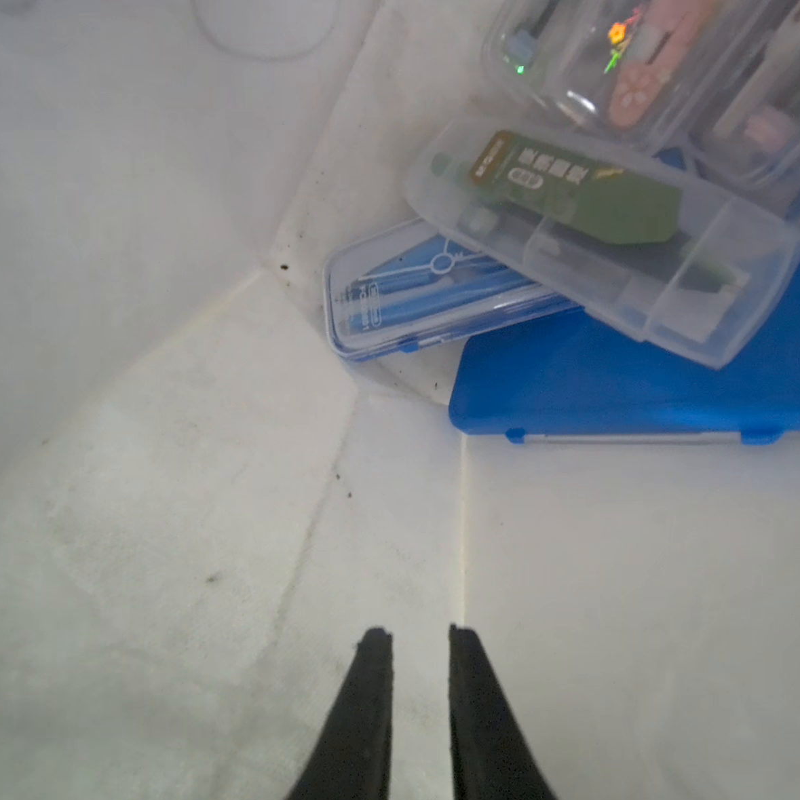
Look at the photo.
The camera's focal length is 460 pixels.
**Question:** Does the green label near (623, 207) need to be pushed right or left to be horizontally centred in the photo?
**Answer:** left

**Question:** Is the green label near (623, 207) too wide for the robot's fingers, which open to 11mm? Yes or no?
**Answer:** yes

